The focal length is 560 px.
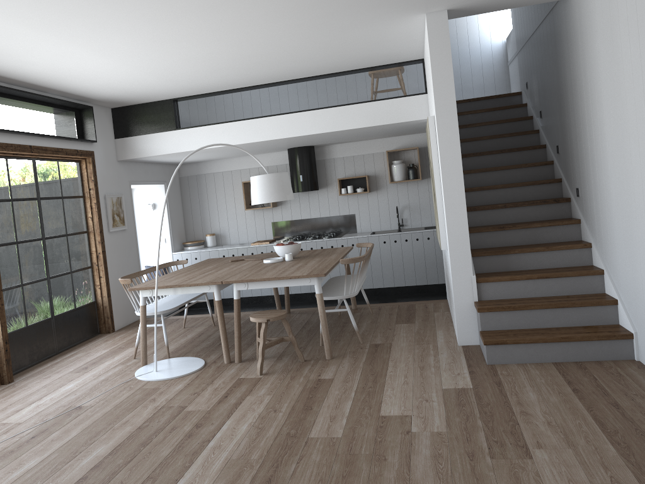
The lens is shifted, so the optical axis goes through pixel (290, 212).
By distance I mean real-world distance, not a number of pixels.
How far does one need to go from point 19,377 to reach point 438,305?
4.44 meters

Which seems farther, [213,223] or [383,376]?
[213,223]

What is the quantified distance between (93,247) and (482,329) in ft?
15.2

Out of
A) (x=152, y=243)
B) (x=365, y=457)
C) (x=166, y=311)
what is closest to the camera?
(x=365, y=457)

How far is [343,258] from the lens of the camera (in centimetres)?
586

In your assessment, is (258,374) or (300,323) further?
(300,323)

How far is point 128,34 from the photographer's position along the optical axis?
4392 mm

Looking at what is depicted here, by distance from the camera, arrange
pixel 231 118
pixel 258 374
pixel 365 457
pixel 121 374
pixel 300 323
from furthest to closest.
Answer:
1. pixel 231 118
2. pixel 300 323
3. pixel 121 374
4. pixel 258 374
5. pixel 365 457

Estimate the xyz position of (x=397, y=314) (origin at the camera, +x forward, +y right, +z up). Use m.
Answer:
(6.16, 1.19, -1.14)

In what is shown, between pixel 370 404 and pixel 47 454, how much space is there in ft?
6.82

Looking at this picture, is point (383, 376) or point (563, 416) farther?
point (383, 376)

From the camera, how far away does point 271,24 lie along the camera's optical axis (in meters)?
4.54

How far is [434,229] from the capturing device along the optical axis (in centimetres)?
782

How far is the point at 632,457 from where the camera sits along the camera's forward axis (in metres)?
2.70

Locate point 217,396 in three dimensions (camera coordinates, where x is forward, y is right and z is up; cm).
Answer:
(420, -54, -139)

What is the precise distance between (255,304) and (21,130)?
4.12 m

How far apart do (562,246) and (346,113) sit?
9.49ft

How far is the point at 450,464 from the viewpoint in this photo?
282 centimetres

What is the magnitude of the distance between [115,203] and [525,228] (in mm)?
4894

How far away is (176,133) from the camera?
282 inches

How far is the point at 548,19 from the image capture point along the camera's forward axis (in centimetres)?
551

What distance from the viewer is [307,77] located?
6742 millimetres

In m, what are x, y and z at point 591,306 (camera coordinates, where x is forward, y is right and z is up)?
(4.30, 2.33, -0.73)
